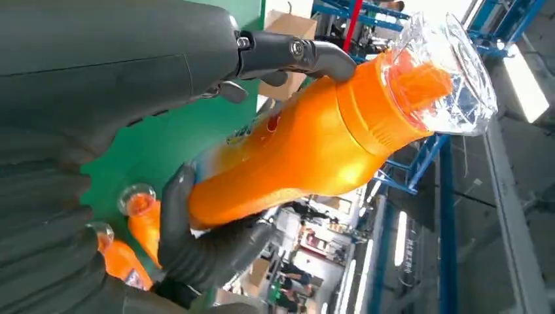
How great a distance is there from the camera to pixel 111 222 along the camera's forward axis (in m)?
0.415

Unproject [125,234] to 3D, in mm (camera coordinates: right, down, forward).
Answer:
(-257, 125, 456)

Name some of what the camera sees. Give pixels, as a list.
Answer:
- orange bottle (307,144)

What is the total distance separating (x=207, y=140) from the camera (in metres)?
0.660

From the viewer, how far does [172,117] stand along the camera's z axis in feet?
1.611

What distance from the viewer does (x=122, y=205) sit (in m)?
0.428

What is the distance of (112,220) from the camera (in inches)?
16.38

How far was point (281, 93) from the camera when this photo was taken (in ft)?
2.849

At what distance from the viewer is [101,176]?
1.218 ft

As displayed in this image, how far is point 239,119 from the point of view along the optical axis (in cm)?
81.8
